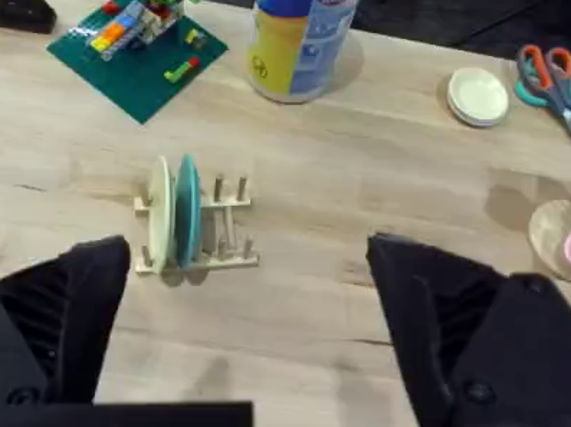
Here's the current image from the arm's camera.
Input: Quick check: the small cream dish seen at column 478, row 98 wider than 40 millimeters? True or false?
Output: True
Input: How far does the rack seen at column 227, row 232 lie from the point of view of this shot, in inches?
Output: 23 inches
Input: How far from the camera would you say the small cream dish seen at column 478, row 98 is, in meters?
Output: 0.67 meters
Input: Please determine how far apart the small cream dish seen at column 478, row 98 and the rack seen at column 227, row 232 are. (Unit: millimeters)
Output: 370 millimeters
